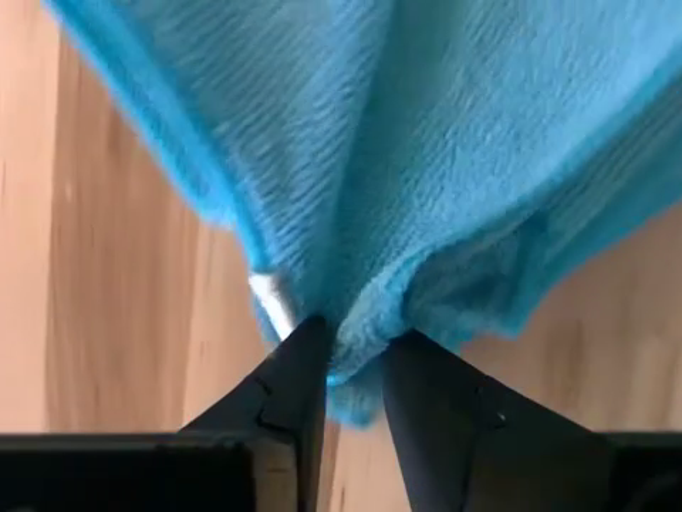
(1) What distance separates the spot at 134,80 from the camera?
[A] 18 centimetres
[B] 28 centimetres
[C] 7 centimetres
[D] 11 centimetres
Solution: D
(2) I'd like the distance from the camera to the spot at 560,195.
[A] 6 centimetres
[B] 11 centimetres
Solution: B
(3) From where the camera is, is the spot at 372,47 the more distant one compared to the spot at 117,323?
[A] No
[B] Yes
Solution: A
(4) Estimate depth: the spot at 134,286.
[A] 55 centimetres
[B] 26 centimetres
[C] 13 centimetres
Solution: C
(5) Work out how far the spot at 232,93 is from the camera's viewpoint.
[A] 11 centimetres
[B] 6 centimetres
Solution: A
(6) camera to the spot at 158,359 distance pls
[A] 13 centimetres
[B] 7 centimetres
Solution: A
